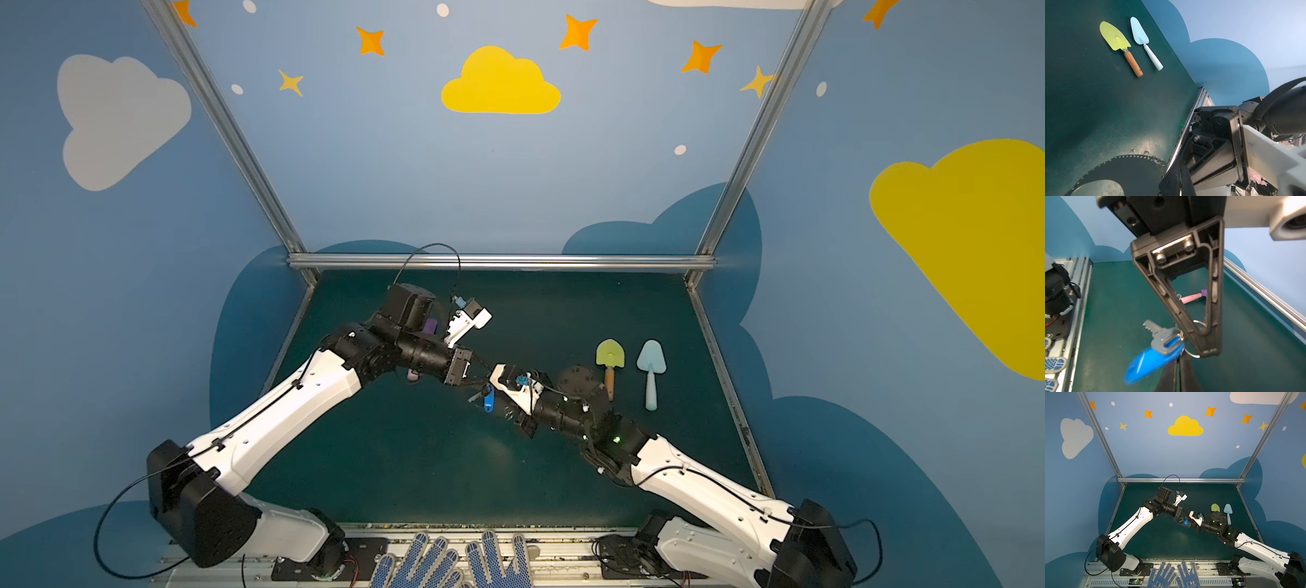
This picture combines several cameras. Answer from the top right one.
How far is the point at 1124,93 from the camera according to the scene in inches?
13.99

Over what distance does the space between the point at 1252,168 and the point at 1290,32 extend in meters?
0.572

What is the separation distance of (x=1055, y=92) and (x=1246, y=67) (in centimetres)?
70.6

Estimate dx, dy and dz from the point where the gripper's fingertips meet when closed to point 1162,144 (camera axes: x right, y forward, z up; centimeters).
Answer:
(-4.9, 30.1, -10.1)

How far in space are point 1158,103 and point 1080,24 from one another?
30.5cm

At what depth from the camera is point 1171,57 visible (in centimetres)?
57.9

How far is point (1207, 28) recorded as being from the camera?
0.539 metres

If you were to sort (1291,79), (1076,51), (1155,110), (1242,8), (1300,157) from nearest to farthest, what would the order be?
(1300,157) < (1076,51) < (1155,110) < (1242,8) < (1291,79)

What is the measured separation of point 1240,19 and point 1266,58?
202 mm

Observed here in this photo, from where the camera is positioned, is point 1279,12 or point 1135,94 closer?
point 1135,94

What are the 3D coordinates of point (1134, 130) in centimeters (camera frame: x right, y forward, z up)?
(-12.4, 33.8, -9.7)

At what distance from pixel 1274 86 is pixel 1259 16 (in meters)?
0.324

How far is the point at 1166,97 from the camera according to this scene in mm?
471

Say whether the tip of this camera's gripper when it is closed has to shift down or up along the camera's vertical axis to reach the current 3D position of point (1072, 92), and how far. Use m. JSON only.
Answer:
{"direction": "up", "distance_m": 0.070}

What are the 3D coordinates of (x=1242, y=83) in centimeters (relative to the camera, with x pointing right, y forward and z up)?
(37.6, 60.5, 7.4)

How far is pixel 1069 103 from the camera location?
25.9 centimetres

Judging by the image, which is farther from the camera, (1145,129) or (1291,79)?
(1291,79)

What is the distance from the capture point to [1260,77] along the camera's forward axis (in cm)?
55.5

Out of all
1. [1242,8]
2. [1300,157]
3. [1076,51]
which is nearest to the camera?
[1300,157]

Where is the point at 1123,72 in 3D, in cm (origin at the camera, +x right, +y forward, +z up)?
(-16.9, 37.3, 7.4)

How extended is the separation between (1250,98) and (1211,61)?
307 mm

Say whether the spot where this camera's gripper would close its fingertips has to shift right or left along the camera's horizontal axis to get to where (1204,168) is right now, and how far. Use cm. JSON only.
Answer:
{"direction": "right", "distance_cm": 2.6}

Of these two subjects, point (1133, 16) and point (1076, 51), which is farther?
point (1133, 16)

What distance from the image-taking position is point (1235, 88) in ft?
2.090

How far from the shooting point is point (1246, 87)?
0.608 metres

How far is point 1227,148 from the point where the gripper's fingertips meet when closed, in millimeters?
57

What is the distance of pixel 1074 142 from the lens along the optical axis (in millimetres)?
242
